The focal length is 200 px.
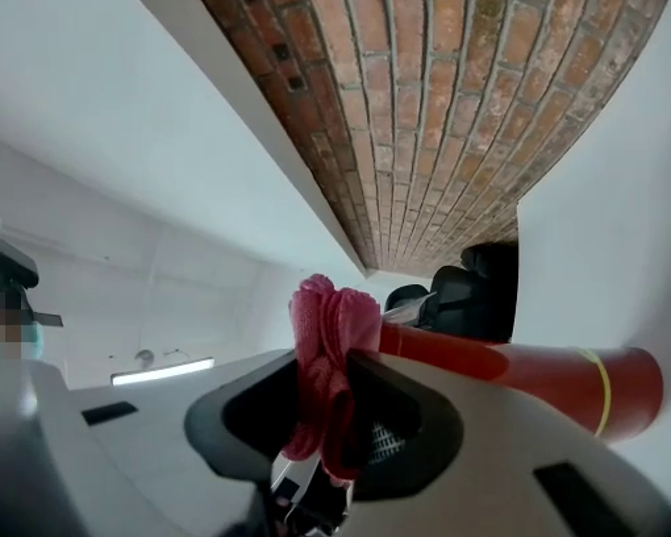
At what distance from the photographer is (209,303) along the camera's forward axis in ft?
7.518

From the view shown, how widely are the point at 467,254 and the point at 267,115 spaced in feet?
3.559

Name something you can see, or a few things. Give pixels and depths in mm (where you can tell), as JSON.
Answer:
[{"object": "pink cloth", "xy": [328, 340], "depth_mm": 98}, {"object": "red extinguisher", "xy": [544, 375]}]

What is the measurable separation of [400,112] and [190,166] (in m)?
0.589

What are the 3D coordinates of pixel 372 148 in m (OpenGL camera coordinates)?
(0.107, 0.331, -0.491)

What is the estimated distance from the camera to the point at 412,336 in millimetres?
169

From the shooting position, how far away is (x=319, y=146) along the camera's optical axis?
526mm

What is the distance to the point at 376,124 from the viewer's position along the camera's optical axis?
1.327ft

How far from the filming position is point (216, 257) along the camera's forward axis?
2.279 metres

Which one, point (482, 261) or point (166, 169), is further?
point (482, 261)

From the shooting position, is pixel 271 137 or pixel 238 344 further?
pixel 238 344

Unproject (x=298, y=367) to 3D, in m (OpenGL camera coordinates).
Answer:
(-0.019, -0.051, -0.095)

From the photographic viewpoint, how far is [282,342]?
2.905 meters

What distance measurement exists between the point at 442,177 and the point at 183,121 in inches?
27.08

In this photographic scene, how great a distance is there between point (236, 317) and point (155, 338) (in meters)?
1.305

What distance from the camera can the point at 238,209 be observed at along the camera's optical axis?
2.597 feet

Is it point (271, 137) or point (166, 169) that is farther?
point (166, 169)

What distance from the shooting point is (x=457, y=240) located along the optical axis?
97.7cm
